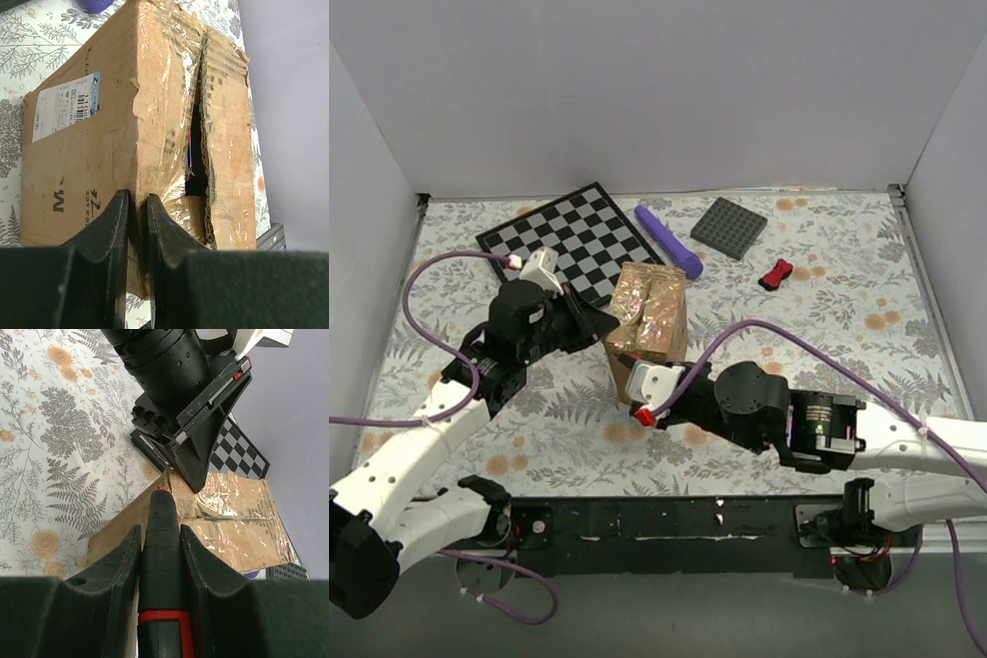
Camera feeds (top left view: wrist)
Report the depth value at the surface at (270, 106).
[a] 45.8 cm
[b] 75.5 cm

[b] 75.5 cm

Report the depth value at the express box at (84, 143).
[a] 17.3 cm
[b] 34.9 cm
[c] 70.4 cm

[a] 17.3 cm

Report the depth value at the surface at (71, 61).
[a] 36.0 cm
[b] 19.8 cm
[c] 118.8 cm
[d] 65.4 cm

[b] 19.8 cm

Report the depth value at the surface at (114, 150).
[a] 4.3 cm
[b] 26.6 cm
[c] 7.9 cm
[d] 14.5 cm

[d] 14.5 cm

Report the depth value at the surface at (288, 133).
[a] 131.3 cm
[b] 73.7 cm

[b] 73.7 cm

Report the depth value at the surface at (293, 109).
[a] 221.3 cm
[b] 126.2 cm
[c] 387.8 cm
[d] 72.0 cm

[d] 72.0 cm

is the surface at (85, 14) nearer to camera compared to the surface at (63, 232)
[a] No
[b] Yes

[a] No

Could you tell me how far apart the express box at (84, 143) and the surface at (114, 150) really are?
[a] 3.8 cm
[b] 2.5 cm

[a] 3.8 cm

